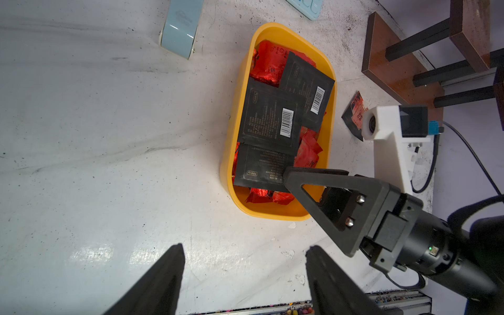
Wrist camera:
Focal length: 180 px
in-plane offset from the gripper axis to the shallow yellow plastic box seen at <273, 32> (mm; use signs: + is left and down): [-35, -119]
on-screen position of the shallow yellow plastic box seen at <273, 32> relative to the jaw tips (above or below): above
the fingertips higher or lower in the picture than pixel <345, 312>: higher
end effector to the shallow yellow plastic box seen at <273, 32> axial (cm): 22.2
